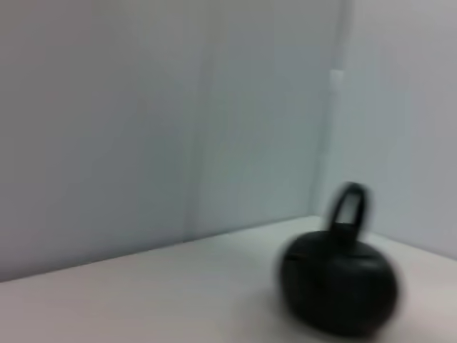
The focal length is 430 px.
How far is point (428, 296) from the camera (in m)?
0.585
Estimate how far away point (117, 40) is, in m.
0.481
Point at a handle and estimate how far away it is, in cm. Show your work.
Pixel: (345, 232)
Opposite edges: (338, 241), (360, 185)
Size in pixels = √((360 - 338)² + (241 - 185)²) = 60 px
Physical size ≈ 6.3 cm
Depth = focal length × physical size / size in pixels = 430 × 6.3 / 60 = 45.1 cm
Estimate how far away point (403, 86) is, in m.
0.832
